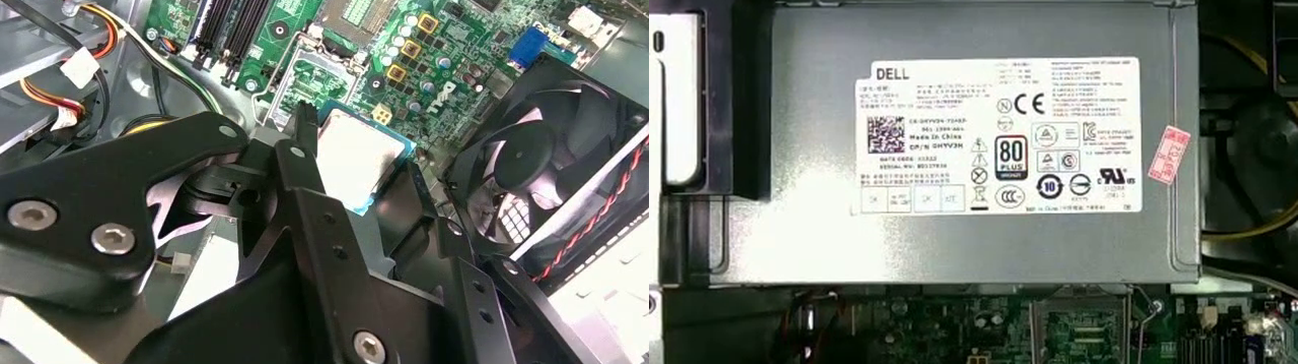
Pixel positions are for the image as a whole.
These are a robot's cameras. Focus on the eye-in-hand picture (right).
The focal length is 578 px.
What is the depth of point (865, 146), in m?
0.156
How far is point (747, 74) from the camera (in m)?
0.151
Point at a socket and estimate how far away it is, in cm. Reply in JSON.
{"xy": [1081, 343], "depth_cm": 29.7}
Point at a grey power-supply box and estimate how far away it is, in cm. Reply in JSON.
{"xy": [982, 129], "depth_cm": 15.6}
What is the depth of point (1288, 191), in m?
0.310
